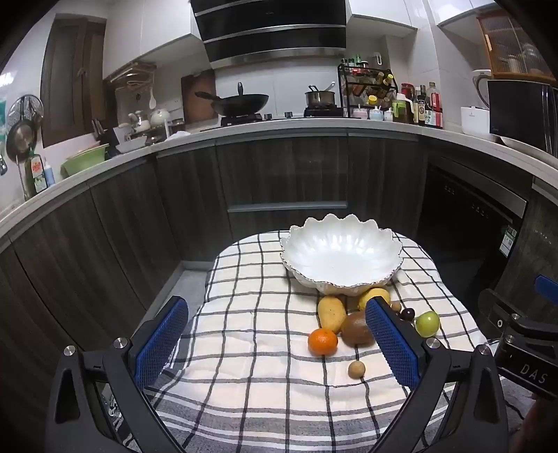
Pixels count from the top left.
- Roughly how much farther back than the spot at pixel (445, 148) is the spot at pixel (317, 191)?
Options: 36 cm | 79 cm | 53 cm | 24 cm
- 36 cm
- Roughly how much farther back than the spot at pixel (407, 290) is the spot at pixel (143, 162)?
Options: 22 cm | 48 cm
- 48 cm
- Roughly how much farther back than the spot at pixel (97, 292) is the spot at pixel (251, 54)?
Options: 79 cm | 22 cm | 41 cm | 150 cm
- 41 cm
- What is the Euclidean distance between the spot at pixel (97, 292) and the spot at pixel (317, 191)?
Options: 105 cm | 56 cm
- 105 cm
